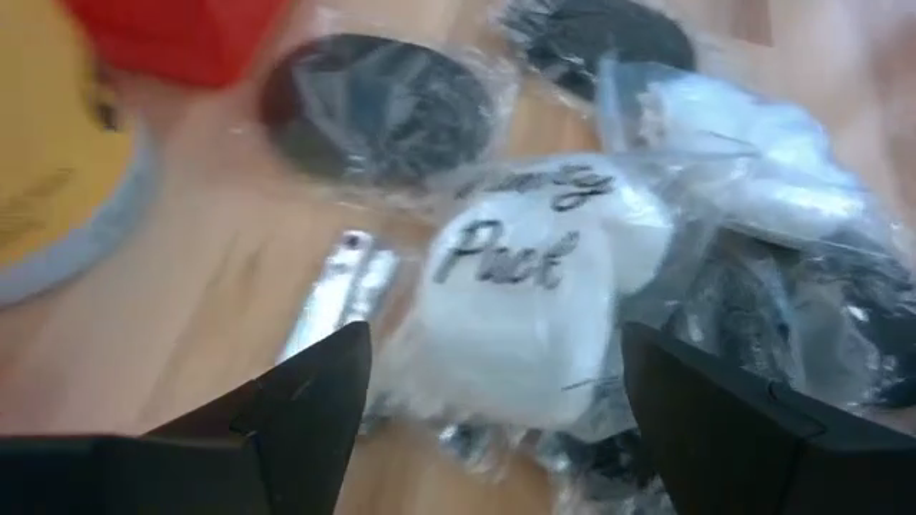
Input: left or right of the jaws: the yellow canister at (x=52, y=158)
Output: left
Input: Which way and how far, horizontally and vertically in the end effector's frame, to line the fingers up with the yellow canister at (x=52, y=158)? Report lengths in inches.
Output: left: 5.0 inches, then up: 1.5 inches
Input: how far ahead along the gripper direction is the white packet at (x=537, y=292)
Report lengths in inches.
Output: 0.2 inches
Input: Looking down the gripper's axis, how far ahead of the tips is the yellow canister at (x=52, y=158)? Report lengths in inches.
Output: 1.5 inches
